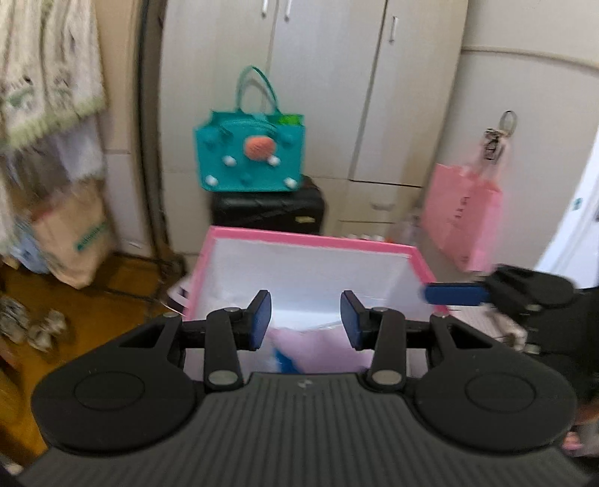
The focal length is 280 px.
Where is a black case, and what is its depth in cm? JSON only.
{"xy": [296, 212], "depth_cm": 82.0}
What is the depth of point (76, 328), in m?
0.80
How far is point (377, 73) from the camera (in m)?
0.81
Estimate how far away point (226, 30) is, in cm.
66.1
